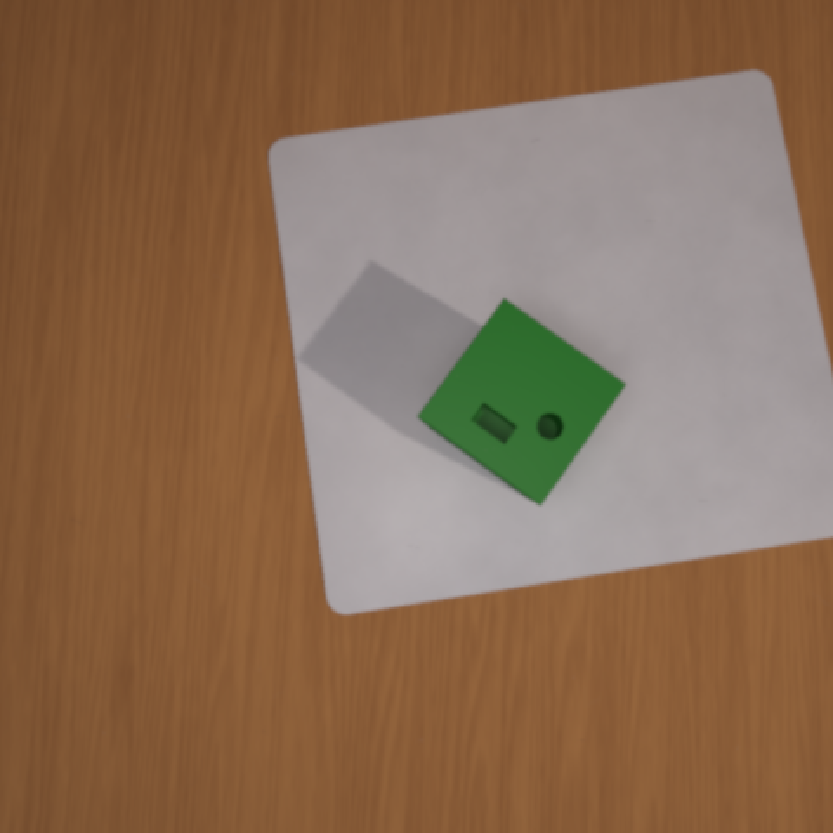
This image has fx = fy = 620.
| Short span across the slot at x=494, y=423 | 1.0 centimeters |
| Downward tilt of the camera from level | 83 deg |
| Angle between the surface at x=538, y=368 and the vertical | 90 deg |
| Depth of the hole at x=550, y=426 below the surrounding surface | 2.4 centimeters |
